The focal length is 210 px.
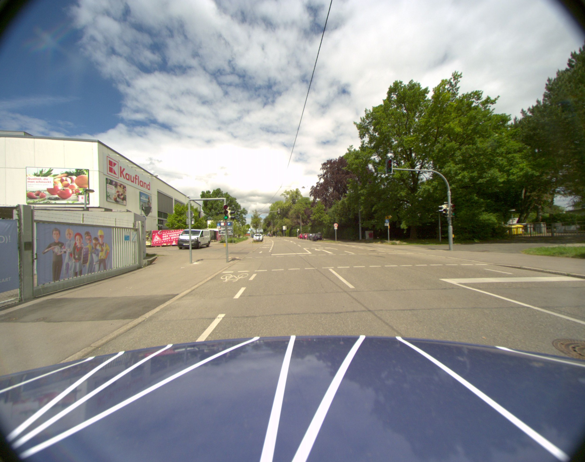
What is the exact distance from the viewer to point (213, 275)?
8537 millimetres

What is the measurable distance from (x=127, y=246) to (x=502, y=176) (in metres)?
26.6

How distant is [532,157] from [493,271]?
616 inches

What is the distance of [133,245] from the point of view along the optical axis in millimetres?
9918

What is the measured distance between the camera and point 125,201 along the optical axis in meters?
25.7

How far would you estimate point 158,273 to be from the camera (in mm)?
9381

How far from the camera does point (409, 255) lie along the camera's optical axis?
46.9 ft

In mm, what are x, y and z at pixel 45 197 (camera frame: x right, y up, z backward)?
(-24580, 3597, -20377)

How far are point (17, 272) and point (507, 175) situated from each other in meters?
27.9

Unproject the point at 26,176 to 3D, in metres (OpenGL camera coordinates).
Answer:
(-26.20, 5.61, -20.14)

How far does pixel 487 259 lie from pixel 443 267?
12.2 feet

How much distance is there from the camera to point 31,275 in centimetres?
521

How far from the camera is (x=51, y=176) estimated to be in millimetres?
20466

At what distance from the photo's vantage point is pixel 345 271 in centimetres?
867

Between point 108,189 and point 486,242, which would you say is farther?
point 108,189

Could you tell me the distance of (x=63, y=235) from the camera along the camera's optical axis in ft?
20.4

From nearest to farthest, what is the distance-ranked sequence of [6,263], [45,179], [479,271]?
[6,263] < [479,271] < [45,179]

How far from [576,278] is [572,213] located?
75.1 meters

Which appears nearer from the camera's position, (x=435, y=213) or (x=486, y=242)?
(x=486, y=242)

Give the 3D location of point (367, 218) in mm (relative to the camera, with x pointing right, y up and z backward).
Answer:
(11885, 2345, -32806)

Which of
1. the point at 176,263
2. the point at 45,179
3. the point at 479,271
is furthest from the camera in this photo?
the point at 45,179

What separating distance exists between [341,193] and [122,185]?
40560 mm

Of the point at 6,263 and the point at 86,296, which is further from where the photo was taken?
the point at 86,296
